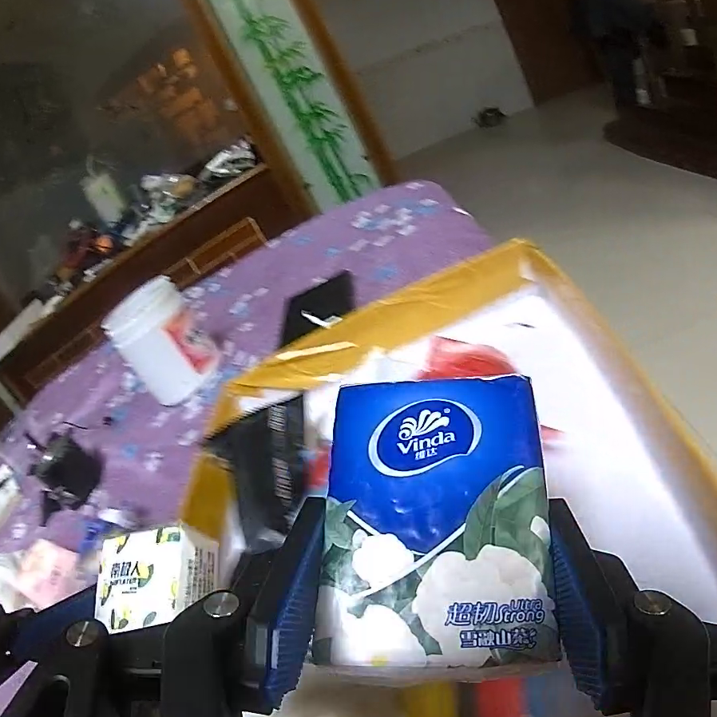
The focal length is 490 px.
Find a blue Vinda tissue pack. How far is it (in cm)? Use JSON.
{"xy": [437, 537], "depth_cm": 10.4}
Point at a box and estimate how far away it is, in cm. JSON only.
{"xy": [153, 573], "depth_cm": 13.0}
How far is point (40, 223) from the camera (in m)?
1.182
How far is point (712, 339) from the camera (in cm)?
125.6
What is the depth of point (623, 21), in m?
2.132
